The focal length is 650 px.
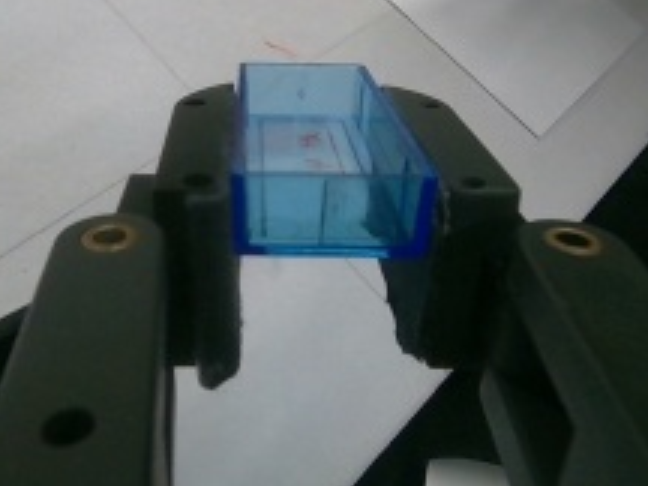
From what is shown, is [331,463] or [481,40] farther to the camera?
[481,40]

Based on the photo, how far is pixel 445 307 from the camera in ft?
0.31

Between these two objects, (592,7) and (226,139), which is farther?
(592,7)

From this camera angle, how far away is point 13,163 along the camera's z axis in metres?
0.18

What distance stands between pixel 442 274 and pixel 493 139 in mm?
169

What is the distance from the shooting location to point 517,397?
0.285 ft

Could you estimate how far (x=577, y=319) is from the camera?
0.07 meters

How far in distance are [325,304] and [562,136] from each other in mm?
129

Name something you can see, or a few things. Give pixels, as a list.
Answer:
- clear blue plastic cap [331, 130]

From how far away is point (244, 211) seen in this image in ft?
0.29

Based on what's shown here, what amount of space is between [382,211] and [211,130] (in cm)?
2.9

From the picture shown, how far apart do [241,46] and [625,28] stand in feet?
0.62

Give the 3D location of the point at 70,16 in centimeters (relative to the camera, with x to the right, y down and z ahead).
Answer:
(-8.5, -7.6, 20.6)

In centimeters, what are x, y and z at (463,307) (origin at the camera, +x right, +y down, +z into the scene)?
(1.9, 0.9, 9.4)

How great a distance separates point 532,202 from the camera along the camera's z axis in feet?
0.80

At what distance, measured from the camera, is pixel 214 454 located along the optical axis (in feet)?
0.55

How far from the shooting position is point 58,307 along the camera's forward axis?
0.07 metres
